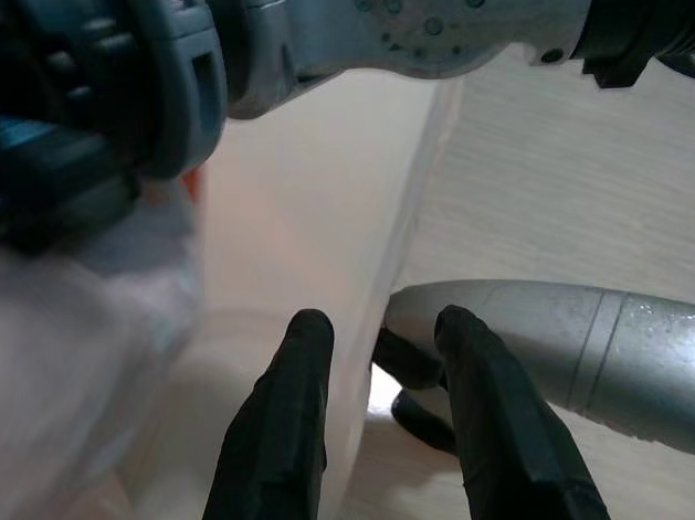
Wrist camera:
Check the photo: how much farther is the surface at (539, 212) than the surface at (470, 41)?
784 mm
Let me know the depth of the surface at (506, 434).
67 mm
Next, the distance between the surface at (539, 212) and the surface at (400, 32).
870 mm
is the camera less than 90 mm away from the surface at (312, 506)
yep
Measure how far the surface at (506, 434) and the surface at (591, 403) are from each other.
265 mm
